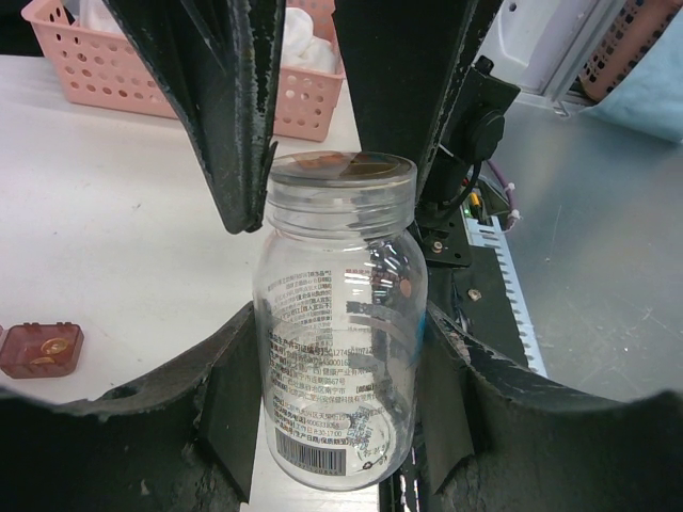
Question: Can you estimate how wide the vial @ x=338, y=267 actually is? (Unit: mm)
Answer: around 45 millimeters

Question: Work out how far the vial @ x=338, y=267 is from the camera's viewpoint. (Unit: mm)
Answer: around 97 millimeters

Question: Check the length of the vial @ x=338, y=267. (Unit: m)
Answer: around 0.095 meters

